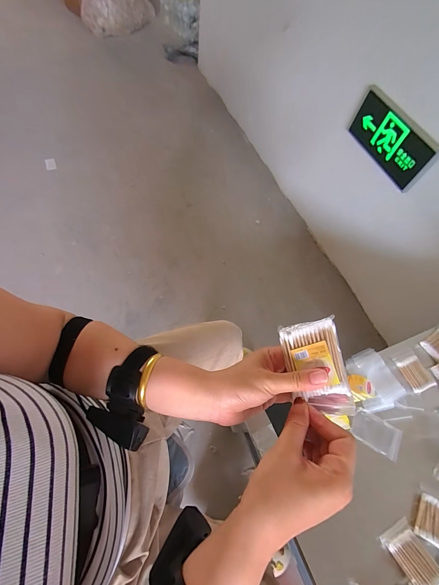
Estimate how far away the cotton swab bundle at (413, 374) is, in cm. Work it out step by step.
Opposite edges: (404, 357), (426, 390)
Actual span ≈ 9.0 cm
Span in pixels = √((426 − 404)² + (390 − 357)²) = 40 px
Focal length ≈ 270 px
Depth = focal length × actual span / span in pixels = 270 × 9.0 / 40 = 60.8 cm
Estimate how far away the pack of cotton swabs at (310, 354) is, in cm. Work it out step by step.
Opposite edges: (305, 322), (328, 415)
Actual span ≈ 9.8 cm
Span in pixels = √((328 − 305)² + (415 − 322)²) = 96 px
Depth = focal length × actual span / span in pixels = 270 × 9.8 / 96 = 27.6 cm
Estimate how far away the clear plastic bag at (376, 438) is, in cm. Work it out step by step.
Opposite edges: (352, 418), (399, 447)
Actual span ≈ 11.5 cm
Span in pixels = √((399 − 352)² + (447 − 418)²) = 55 px
Depth = focal length × actual span / span in pixels = 270 × 11.5 / 55 = 56.5 cm
